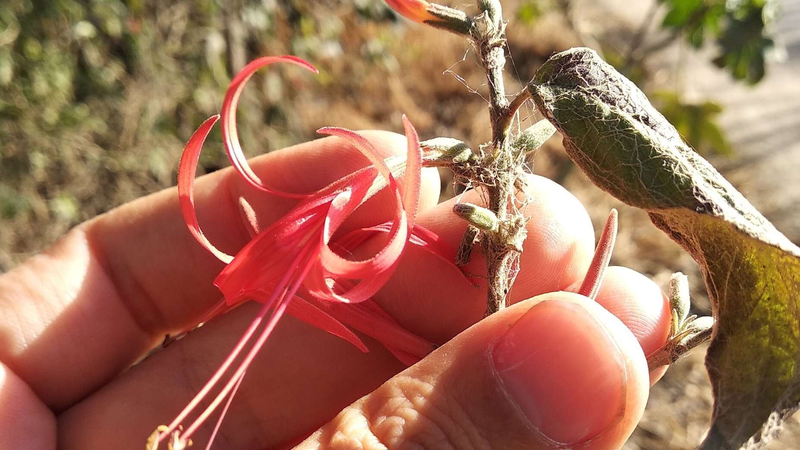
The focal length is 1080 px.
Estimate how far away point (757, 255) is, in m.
0.128
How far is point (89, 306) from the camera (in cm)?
20.0
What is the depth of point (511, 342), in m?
0.143
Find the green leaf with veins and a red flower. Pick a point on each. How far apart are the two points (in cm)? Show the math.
Green leaf with veins: at (721, 247), depth ≈ 12.8 cm
Red flower: at (303, 261), depth ≈ 13.5 cm
Offset across the image ≈ 5.1 cm
Depth offset = 13.5 − 12.8 = 0.7 cm
Total distance = √(offset across the image² + depth offset²) = √(5.1² + 0.7²) = 5.1 cm
